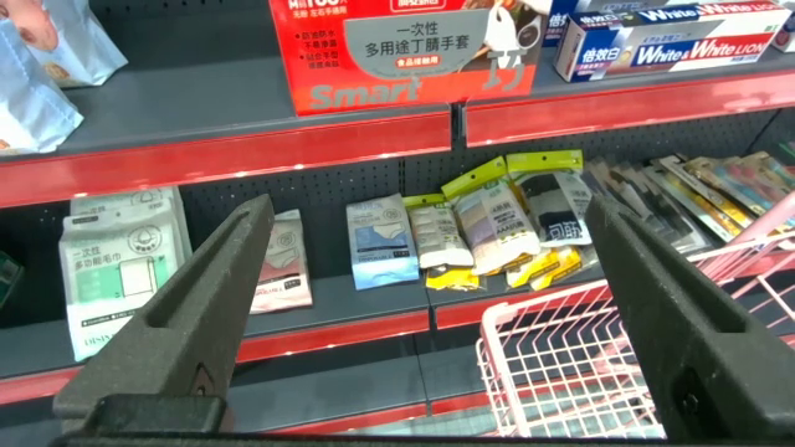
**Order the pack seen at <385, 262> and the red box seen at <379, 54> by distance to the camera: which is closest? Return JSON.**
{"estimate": "red box"}

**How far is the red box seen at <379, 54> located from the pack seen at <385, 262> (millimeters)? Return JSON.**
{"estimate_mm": 433}

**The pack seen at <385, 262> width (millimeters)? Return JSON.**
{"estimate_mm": 114}

